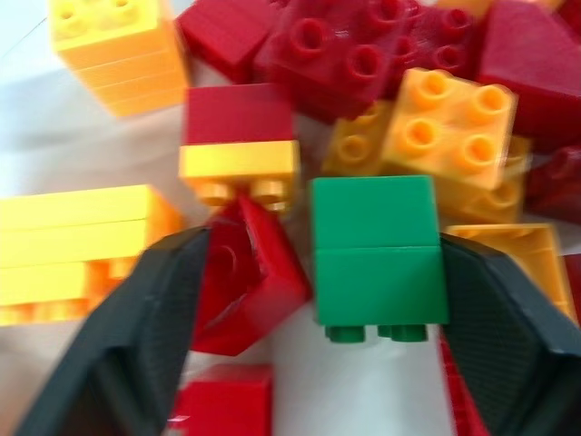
The red brick @ (241, 287) sits 9.9cm from the camera.
The green block @ (379, 260) lies at a distance from the red brick @ (241, 287) of about 3.8cm.
The surface at (292, 129) appears at a camera distance of 10.5cm.
The green block @ (379, 260) and the surface at (145, 143) differ in depth, and the closer of them is the green block @ (379, 260).
The surface at (145, 143) and the surface at (373, 125) sit about 8.5cm from each other.
Looking at the surface at (373, 125) and the surface at (354, 78), what sits nearer the lens is the surface at (354, 78).
